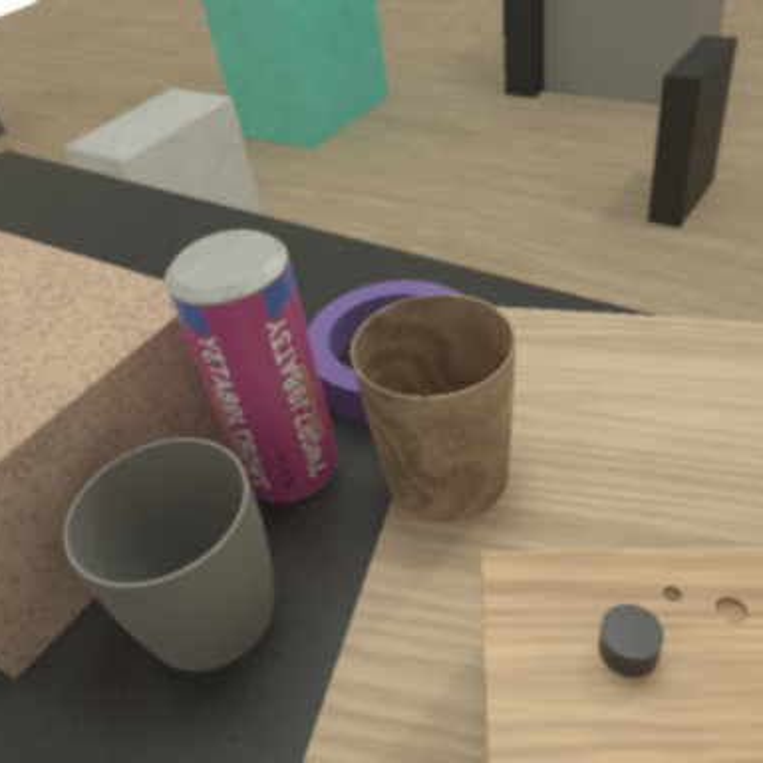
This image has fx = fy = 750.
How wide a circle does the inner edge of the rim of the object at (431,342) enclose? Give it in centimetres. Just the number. 7.0
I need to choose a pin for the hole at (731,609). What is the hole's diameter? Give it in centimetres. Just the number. 1.0
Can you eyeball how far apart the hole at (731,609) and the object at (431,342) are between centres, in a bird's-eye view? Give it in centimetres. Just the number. 15.2
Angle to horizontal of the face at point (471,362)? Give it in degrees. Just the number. 87
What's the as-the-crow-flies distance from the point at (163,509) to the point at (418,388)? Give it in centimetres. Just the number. 13.8
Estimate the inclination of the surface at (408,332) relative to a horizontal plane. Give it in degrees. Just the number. 87
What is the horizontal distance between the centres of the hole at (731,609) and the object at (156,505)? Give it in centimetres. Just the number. 20.9
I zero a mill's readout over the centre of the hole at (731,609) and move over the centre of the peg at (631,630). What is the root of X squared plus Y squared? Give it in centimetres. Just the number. 3.7
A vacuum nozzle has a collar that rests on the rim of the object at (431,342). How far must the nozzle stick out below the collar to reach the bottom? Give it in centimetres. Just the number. 8.4
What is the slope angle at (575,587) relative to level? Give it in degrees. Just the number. 0
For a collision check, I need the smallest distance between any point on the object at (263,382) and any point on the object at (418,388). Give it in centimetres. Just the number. 2.2
